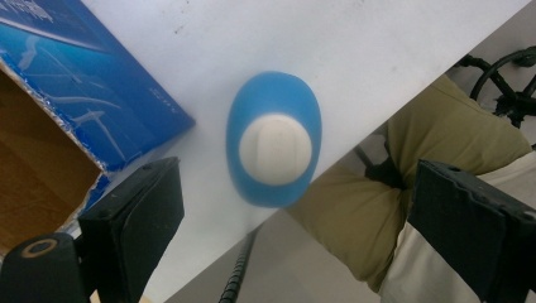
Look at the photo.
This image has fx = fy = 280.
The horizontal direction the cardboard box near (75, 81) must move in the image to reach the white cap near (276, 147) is right.
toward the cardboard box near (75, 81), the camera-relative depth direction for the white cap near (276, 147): farther
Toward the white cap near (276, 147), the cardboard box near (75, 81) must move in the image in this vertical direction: down.
